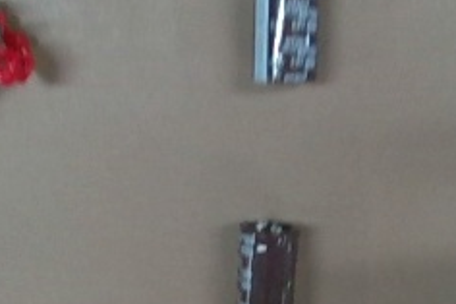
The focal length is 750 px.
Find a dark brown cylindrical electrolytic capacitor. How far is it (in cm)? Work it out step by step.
Position in the image: (267, 243)
Endpoints: (241, 288), (293, 291)
Size in pixels = √((293 - 241)² + (291 - 288)²) = 52 px
Real size ≈ 2.5 cm
Distance = focal length × real size / size in pixels = 750 × 2.5 / 52 = 36.1 cm
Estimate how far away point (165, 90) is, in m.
0.368
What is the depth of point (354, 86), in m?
0.364
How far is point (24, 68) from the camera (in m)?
0.348
